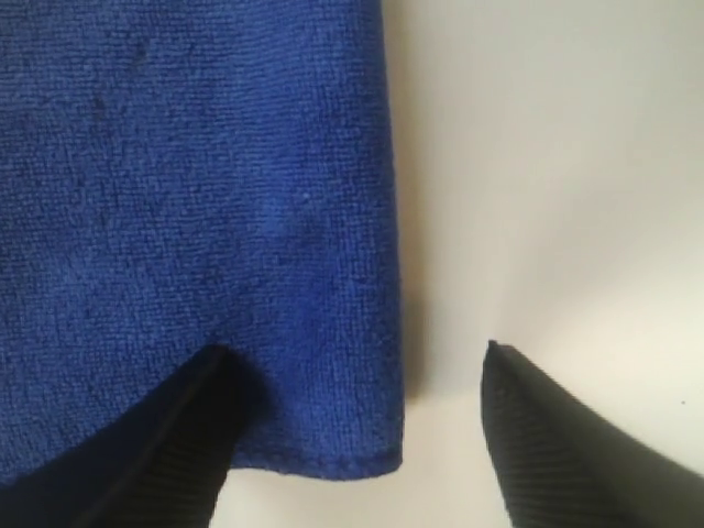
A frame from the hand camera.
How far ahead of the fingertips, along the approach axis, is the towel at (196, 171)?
0.6 inches

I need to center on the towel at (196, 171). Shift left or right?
left

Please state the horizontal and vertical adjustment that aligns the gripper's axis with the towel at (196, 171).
left 1.4 inches, up 1.7 inches

